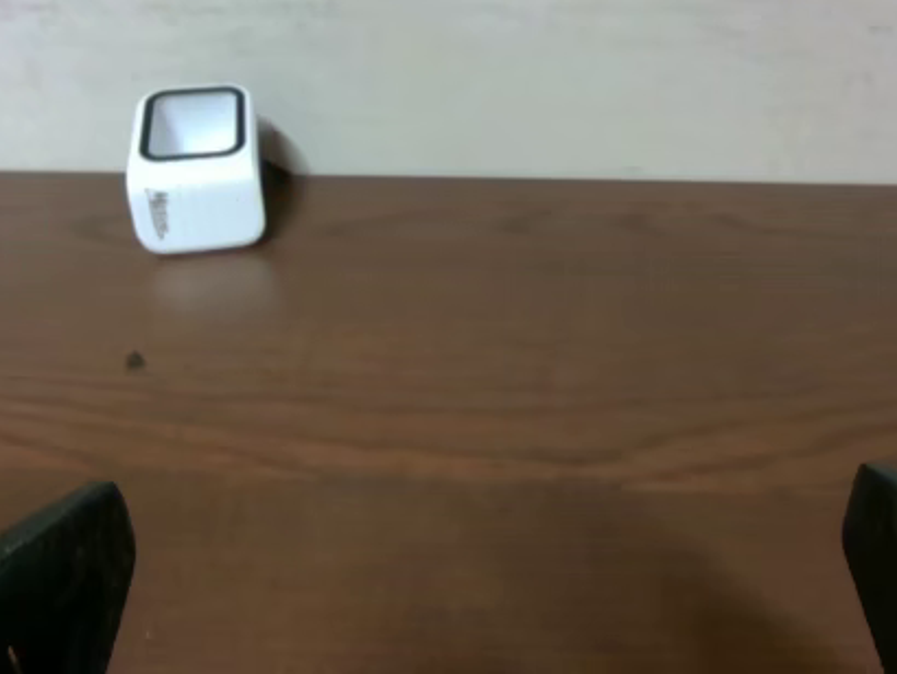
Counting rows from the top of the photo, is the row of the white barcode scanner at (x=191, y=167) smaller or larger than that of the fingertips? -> smaller
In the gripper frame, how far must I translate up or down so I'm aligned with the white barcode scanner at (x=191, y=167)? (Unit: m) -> down: 0.057
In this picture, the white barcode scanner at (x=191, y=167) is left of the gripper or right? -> left
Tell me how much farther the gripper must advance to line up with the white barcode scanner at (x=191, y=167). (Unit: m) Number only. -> 0.383
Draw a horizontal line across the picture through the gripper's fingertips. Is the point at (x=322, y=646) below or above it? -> below
